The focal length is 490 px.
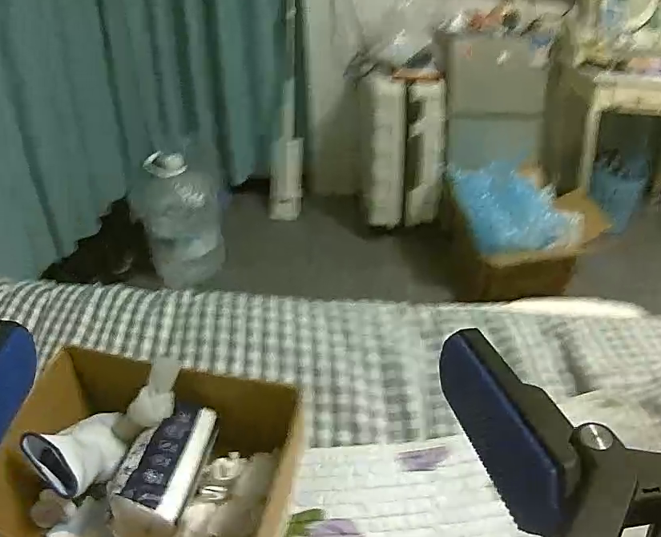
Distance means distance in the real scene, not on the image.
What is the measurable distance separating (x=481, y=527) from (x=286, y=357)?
0.276m

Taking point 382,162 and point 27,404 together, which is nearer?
point 27,404

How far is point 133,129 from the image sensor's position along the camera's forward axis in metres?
2.131

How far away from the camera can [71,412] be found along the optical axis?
1.340 feet

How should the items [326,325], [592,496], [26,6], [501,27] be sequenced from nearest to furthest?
[592,496] < [326,325] < [26,6] < [501,27]

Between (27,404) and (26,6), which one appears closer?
(27,404)

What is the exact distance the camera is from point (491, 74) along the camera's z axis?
163.2 centimetres

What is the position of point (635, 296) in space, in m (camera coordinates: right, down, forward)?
(1.148, 0.153, 1.597)

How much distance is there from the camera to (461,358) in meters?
0.106

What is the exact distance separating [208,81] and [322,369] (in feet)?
6.175

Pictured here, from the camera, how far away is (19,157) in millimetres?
1375

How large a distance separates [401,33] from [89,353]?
166.3cm

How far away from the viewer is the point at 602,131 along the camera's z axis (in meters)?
1.928

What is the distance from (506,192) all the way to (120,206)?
1.622 metres

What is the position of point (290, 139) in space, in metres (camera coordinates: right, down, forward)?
(-0.168, -0.554, 2.087)

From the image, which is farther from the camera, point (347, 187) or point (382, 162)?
point (347, 187)

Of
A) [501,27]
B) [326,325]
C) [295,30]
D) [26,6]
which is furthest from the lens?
[295,30]

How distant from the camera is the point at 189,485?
1.099 ft

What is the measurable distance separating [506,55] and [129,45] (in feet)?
5.246

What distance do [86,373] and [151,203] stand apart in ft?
4.274

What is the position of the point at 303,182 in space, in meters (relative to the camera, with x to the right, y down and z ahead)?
(-0.125, -0.399, 2.281)

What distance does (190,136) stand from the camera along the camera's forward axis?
2.176m

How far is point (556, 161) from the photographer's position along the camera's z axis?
1.977 metres
